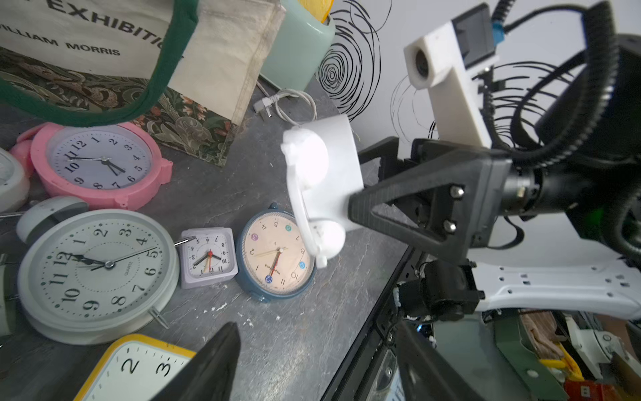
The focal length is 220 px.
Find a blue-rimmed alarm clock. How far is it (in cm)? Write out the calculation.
Location: (277, 270)
Edges: (251, 219), (289, 297)
Apparent size = √((289 - 251)² + (297 - 219)²) = 87 px
Real size ≈ 11.4 cm
Distance from the camera = focal length × real size / apparent size = 220 × 11.4 / 87 = 28.8 cm
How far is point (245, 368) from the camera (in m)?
0.268
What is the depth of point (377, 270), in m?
0.474
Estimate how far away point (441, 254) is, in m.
0.142
